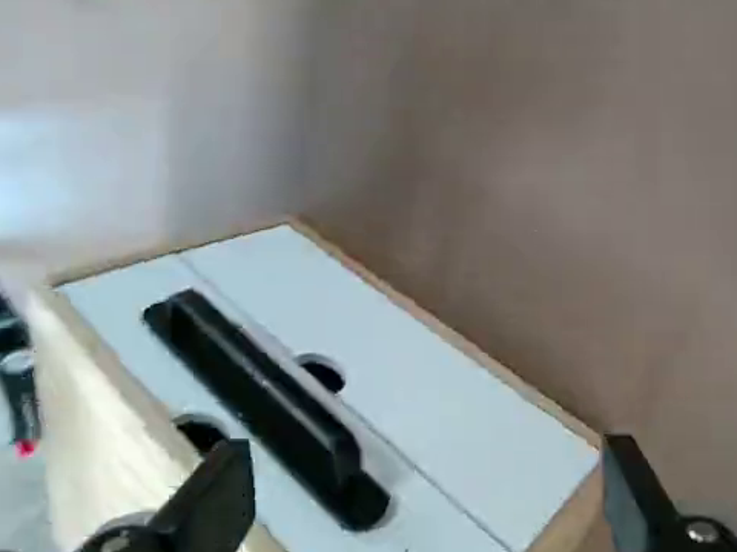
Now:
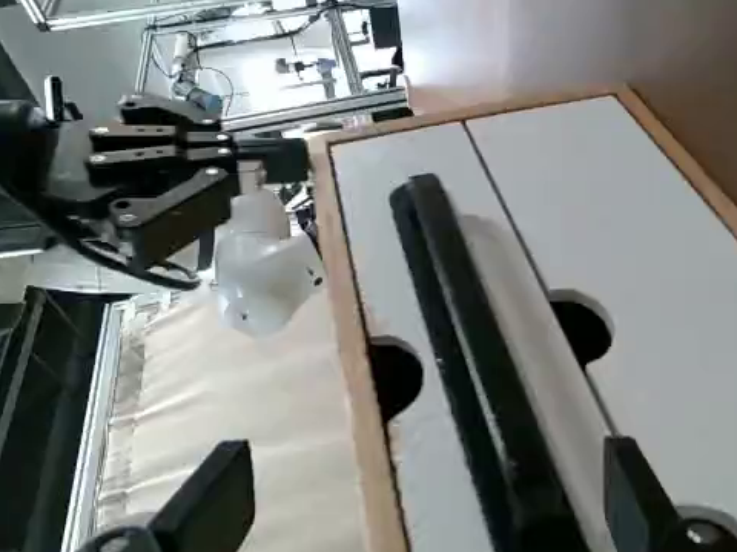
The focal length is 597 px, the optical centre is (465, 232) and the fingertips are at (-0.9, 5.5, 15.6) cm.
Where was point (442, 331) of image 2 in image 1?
[238, 394]
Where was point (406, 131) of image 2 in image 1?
[128, 265]
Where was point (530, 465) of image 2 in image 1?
[344, 437]
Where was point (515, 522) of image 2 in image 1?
[338, 481]
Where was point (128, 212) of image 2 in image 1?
out of view
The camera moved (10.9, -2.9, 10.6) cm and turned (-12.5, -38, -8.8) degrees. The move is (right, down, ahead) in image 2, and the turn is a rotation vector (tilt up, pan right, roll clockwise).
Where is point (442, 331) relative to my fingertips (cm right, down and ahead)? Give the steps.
Same point in image 1: (238, 394)
Lens distortion: small
Corrected for the turn = (238, 394) rotated by (12.5, 38, 8.8) degrees = (639, 249)
Disparity in x = 639 - 442 = 197 px
Pixels from centre = 639 - 465 = 174 px
Depth = (focal length * move right - pixels from centre * move ahead) / disparity = (597 * 10.9 - 174 * 10.6) / 197 = (6507.3 - 1844.4) / 197 = 4662.9 / 197 = 23.7 cm
Right of the camera = (x - centre x) * depth / focal length = (442 - 465) * 23.7 / 597 = -0.9 cm
Down from the camera = (y - centre y) * depth / focal length = (331 - 232) * 23.7 / 597 = 3.9 cm
From the fingertips = (right, down, depth) - fingertips = (-0.9, 3.9, 23.7) - (-0.9, 5.5, 15.6) = (0.0, -1.6, 8.1) cm
Between the fingers? no
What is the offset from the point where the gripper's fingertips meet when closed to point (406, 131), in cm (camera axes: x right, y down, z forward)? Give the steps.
Same point in image 1: (128, 265)
Lens distortion: small
Corrected for the turn = (128, 265) rotated by (12.5, 38, 8.8) degrees = (562, 116)
Disparity in x = 562 - 406 = 156 px
Pixels from centre = 562 - 465 = 97 px
Depth = (focal length * move right - pixels from centre * move ahead) / disparity = (597 * 10.9 - 97 * 10.6) / 156 = (6507.3 - 1028.2) / 156 = 5479.1 / 156 = 35.1 cm
Right of the camera = (x - centre x) * depth / focal length = (406 - 465) * 35.1 / 597 = -3.5 cm
Down from the camera = (y - centre y) * depth / focal length = (131 - 232) * 35.1 / 597 = -5.9 cm
From the fingertips = (right, down, depth) - fingertips = (-3.5, -5.9, 35.1) - (-0.9, 5.5, 15.6) = (-2.6, -11.4, 19.5) cm
Between the fingers? no
